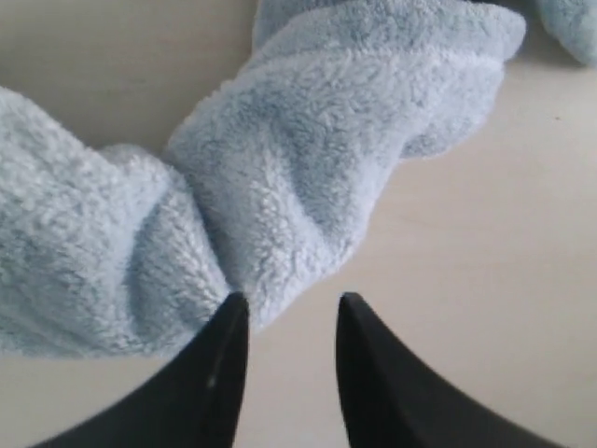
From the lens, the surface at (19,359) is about 20.8 cm away.
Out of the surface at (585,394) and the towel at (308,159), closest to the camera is the towel at (308,159).
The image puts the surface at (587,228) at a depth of 27.2 cm.
